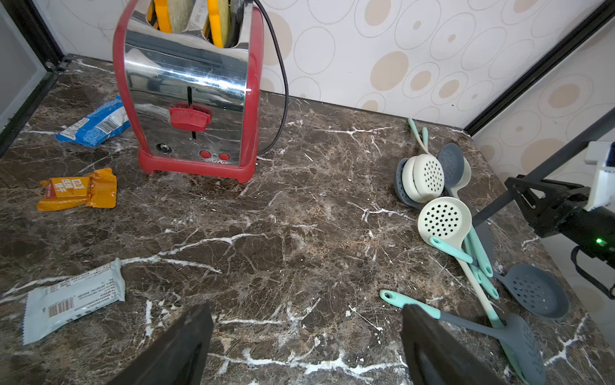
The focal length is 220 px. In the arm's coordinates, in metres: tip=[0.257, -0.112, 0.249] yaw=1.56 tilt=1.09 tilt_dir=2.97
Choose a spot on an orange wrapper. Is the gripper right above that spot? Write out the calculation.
Orange wrapper: at (90, 190)
Spot straight below the gripper: (252, 337)
Error right in the picture ≈ -0.253 m
Error up in the picture ≈ 0.164 m
Picture right, in the arm's axes = (cos(yaw), sin(yaw)) = (cos(1.56), sin(1.56)) = (0.011, 1.000)
Picture up, in the arm's axes = (-sin(yaw), cos(yaw)) = (-1.000, 0.011)
Move = error right × picture right + error up × picture up = -0.253 × (0.011, 1.000) + 0.164 × (-1.000, 0.011) = (-0.167, -0.251) m
Target = tip + move = (0.257, -0.112) + (-0.167, -0.251) = (0.090, -0.363) m
Distance to move = √((-0.167)² + (-0.251)²) = 0.301 m
Lined up (within 0.02 m)? 0.301 ≥ 0.02, so no
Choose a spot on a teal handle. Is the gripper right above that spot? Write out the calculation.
Teal handle: at (438, 243)
Spot straight below the gripper: (252, 337)
Error right in the picture ≈ 0.335 m
Error up in the picture ≈ 0.148 m
Picture right, in the arm's axes = (cos(yaw), sin(yaw)) = (cos(1.56), sin(1.56)) = (0.011, 1.000)
Picture up, in the arm's axes = (-sin(yaw), cos(yaw)) = (-1.000, 0.011)
Move = error right × picture right + error up × picture up = 0.335 × (0.011, 1.000) + 0.148 × (-1.000, 0.011) = (-0.144, 0.337) m
Target = tip + move = (0.257, -0.112) + (-0.144, 0.337) = (0.113, 0.225) m
Distance to move = √((-0.144)² + 0.337²) = 0.366 m
Lined up (within 0.02 m)? 0.366 ≥ 0.02, so no
